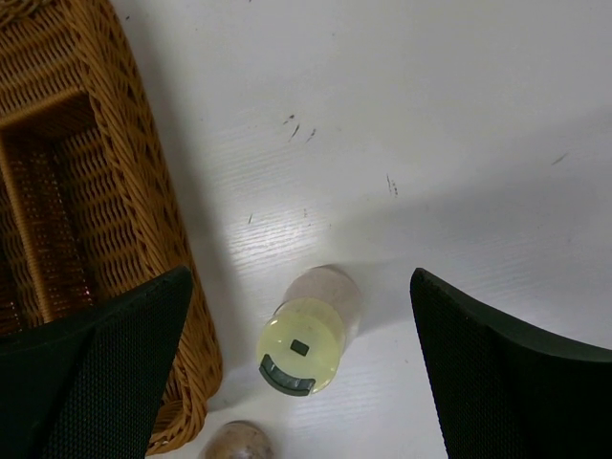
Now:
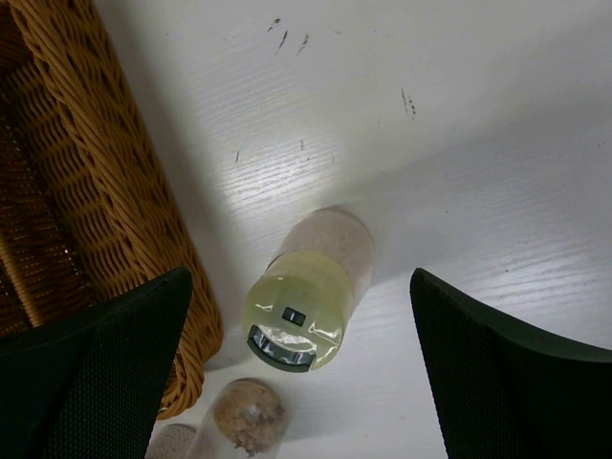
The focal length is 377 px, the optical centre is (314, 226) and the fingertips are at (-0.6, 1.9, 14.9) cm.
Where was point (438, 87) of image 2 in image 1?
[415, 174]
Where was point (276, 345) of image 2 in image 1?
[283, 372]
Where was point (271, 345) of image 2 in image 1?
[278, 372]
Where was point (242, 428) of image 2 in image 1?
out of view
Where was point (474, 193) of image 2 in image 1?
[444, 259]
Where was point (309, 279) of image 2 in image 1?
[313, 317]
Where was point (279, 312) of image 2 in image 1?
[288, 344]
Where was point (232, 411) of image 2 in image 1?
[223, 454]
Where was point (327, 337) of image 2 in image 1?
[325, 365]
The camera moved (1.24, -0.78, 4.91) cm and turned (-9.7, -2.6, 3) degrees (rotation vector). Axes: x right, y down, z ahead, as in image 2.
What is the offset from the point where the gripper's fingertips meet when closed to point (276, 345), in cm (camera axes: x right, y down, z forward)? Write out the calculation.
Same point in image 1: (283, 372)
Lens distortion: small
With the camera's turn undone = (283, 372) rotated by (9.7, 2.6, -3) degrees = (307, 303)
Disparity in y = 303 - 345 = -42 px
Pixels from centre = 303 - 226 = 77 px
Depth = (focal length * move down - pixels from centre * move ahead) / disparity = (377 * (-0.78) - 77 * 4.91) / (-42) = (-294.06 - 378.07) / (-42) = -672.13 / (-42) = 16.0 cm
Right of the camera = (x - centre x) * depth / focal length = (276 - 314) * 16.0 / 377 = -1.6 cm
Down from the camera = (y - centre y) * depth / focal length = (345 - 226) * 16.0 / 377 = 5.1 cm
From the fingertips = (right, down, depth) - fingertips = (-1.6, 5.1, 16.0) - (-0.6, 1.9, 14.9) = (-1.0, 3.2, 1.1) cm
Between the fingers? no
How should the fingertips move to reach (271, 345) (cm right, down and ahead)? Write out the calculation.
Same point in image 1: (278, 372)
Lens distortion: small
With the camera's turn undone = (278, 372) rotated by (9.7, 2.6, -3) degrees = (302, 303)
Disparity in y = 303 - 345 = -42 px
Pixels from centre = 303 - 226 = 77 px
Depth = (focal length * move down - pixels from centre * move ahead) / disparity = (377 * (-0.78) - 77 * 4.91) / (-42) = (-294.06 - 378.07) / (-42) = -672.13 / (-42) = 16.0 cm
Right of the camera = (x - centre x) * depth / focal length = (271 - 314) * 16.0 / 377 = -1.8 cm
Down from the camera = (y - centre y) * depth / focal length = (345 - 226) * 16.0 / 377 = 5.1 cm
From the fingertips = (right, down, depth) - fingertips = (-1.8, 5.1, 16.0) - (-0.6, 1.9, 14.9) = (-1.2, 3.2, 1.1) cm
Between the fingers? no
